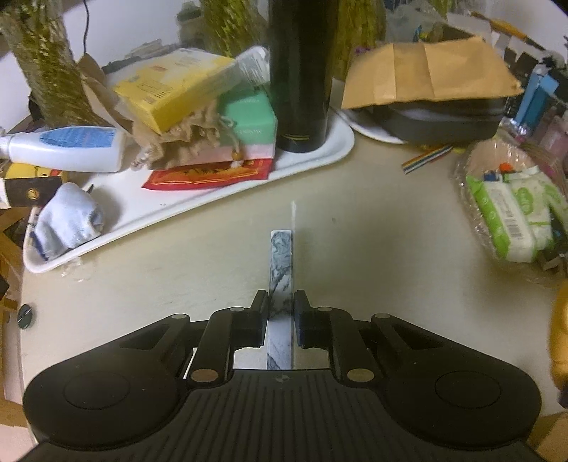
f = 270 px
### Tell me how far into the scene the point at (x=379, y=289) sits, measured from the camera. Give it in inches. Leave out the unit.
7.9

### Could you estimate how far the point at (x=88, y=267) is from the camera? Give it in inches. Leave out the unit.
8.4

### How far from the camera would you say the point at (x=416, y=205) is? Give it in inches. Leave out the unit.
9.8

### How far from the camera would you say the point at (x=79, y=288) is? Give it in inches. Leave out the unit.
7.9

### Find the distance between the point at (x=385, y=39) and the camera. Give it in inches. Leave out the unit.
13.7

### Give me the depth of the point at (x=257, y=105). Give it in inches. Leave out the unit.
9.4

